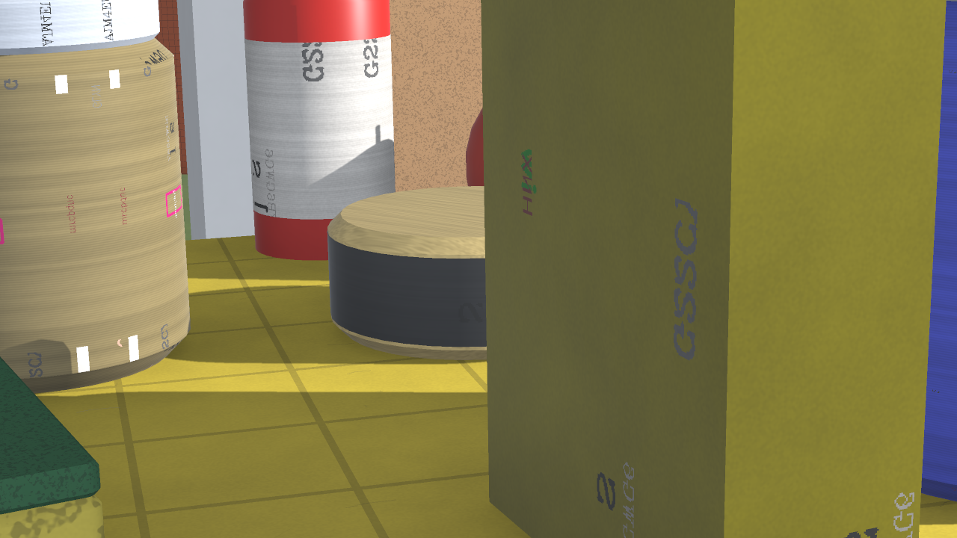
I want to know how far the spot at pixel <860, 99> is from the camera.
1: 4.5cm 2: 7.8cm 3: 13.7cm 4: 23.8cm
4
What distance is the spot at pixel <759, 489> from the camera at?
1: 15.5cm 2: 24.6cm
2
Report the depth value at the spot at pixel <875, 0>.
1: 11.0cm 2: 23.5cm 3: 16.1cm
2
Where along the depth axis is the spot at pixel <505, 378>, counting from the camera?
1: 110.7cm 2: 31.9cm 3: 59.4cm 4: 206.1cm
2
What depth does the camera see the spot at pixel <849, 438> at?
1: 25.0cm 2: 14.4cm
1
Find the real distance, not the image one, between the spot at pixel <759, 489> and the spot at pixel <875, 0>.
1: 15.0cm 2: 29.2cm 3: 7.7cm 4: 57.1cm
3
